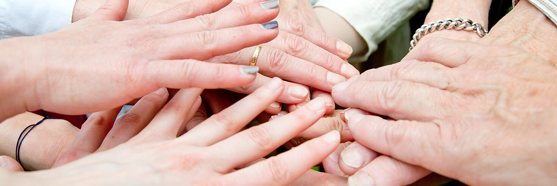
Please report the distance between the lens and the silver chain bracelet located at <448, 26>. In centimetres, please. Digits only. 32.4
